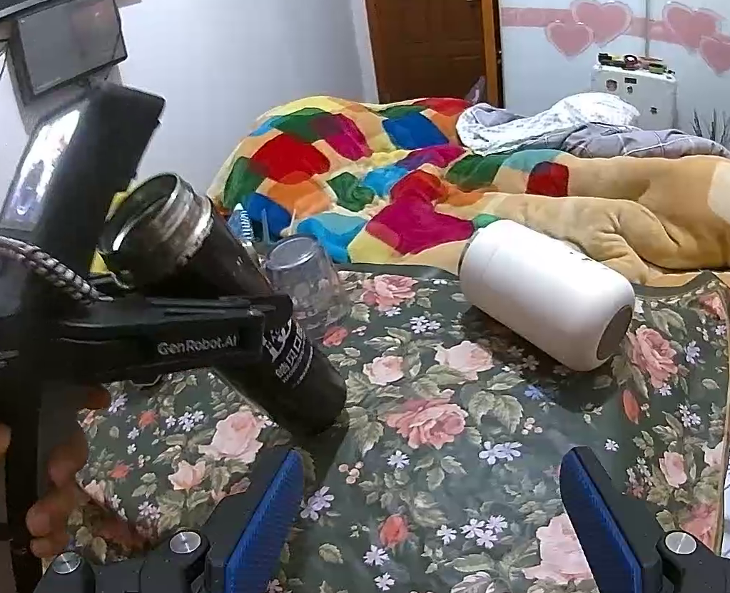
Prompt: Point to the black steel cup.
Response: (223, 286)

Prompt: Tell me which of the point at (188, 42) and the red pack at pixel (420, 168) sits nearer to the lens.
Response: I can't see the red pack here.

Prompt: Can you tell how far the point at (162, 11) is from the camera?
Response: 1337 mm, roughly.

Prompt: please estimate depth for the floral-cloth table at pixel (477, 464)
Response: 284 mm from the camera.

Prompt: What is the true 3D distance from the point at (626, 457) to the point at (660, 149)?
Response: They're about 641 mm apart.

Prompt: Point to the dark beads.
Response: I can't find the dark beads in this picture.

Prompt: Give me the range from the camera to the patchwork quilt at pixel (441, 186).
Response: 801 mm or so.

